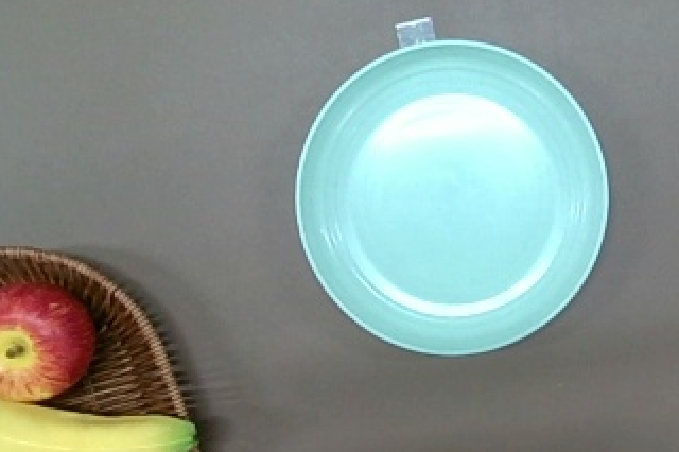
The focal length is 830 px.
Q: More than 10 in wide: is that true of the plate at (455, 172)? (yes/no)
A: no
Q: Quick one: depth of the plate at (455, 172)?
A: 53.5 cm
